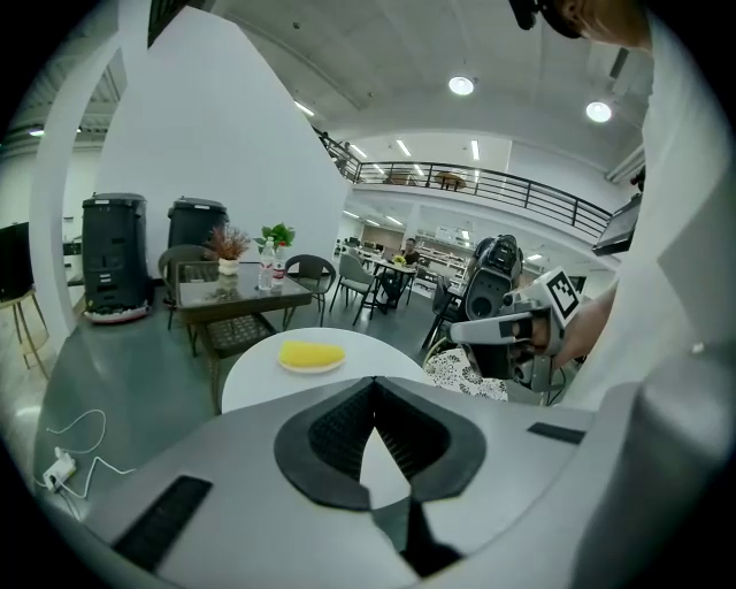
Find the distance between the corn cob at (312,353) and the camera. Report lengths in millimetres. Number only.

390

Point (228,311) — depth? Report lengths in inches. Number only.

22.0

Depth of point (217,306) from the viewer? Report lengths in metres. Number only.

0.521

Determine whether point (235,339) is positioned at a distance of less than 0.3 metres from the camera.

no

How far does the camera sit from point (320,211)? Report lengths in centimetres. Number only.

299.1

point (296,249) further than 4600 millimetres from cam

no

